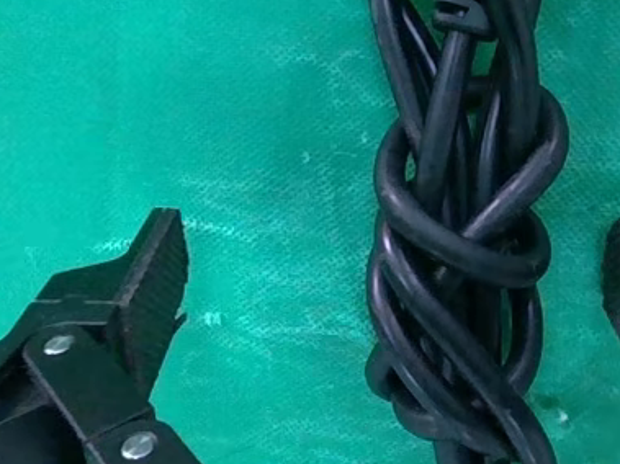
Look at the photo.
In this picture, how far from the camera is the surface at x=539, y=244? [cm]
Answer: Close to 13.8 cm.
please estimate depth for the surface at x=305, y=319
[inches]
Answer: Depth: 6.8 in.
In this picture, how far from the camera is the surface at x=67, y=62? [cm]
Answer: I'd estimate 17.5 cm.
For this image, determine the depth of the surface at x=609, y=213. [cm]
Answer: About 14.8 cm from the camera.
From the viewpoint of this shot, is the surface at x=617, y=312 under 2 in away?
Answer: No
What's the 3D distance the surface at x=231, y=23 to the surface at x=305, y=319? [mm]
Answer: Approximately 71 mm.
